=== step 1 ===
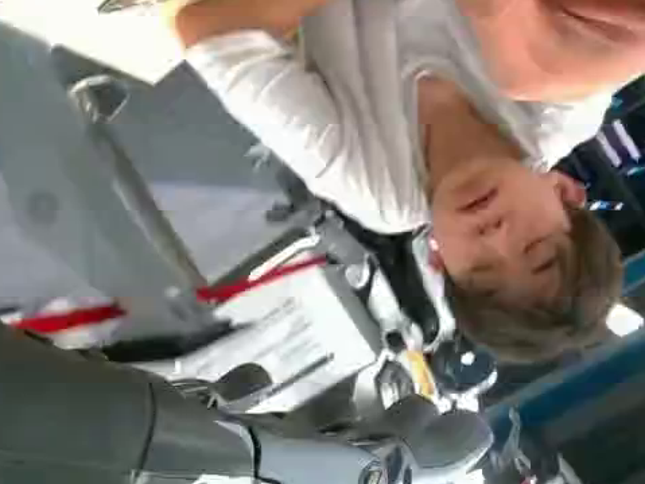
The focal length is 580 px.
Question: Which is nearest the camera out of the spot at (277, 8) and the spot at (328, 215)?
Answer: spot at (277, 8)

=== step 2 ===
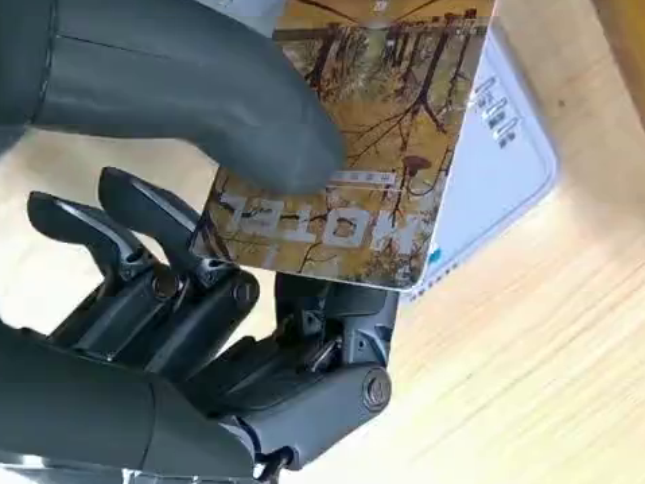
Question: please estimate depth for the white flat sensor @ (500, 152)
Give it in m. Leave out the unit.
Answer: 0.20

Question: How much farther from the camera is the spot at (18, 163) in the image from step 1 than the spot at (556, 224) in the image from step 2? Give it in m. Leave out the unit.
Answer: 1.25

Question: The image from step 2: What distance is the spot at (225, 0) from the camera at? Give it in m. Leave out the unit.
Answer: 0.16

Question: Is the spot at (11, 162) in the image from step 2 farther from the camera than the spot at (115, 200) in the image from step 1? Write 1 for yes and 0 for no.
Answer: 0

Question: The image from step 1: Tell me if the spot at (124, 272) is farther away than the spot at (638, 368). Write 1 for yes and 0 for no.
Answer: 0

